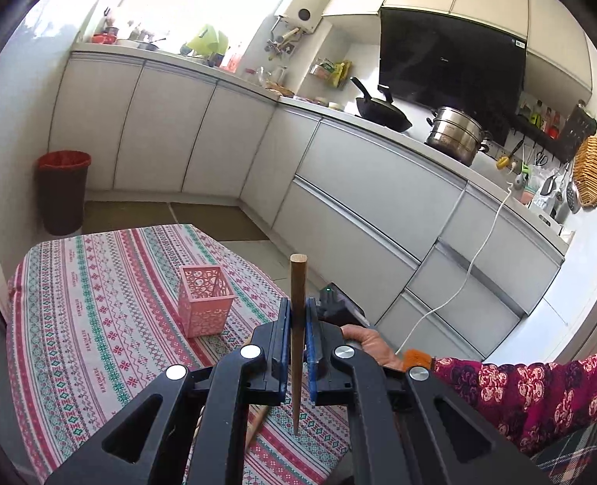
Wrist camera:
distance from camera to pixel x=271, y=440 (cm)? 24.6 centimeters
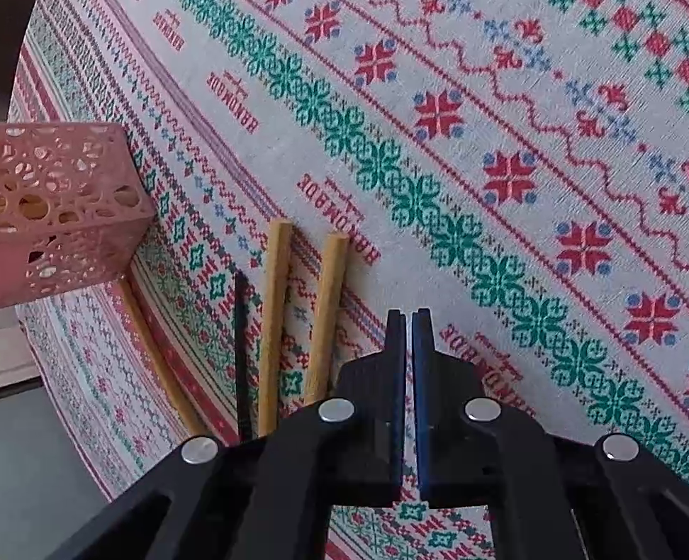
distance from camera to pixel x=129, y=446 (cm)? 30.7 centimeters
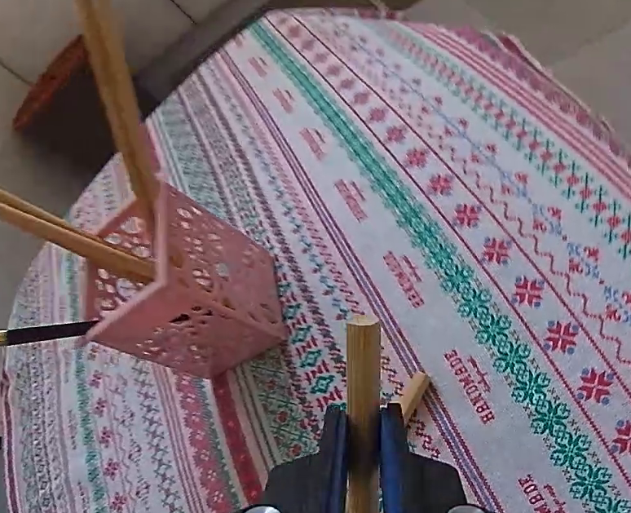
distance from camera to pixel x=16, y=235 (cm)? 82.0 centimeters
